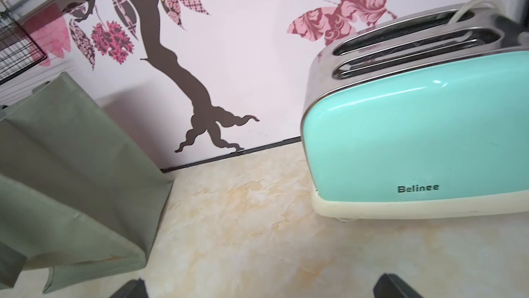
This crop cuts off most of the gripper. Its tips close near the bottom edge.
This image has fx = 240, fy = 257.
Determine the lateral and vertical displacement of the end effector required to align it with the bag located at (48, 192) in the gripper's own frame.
Left 31.3 centimetres, down 11.7 centimetres
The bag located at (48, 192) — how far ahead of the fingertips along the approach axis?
22.6 centimetres
